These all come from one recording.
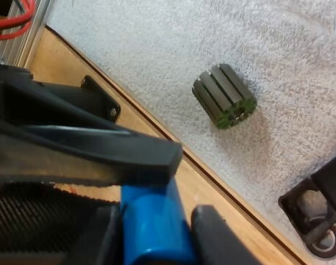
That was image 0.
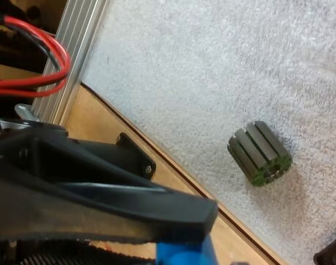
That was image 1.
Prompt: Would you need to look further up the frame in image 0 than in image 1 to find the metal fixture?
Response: Yes

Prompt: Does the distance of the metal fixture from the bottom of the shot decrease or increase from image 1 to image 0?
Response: Increase

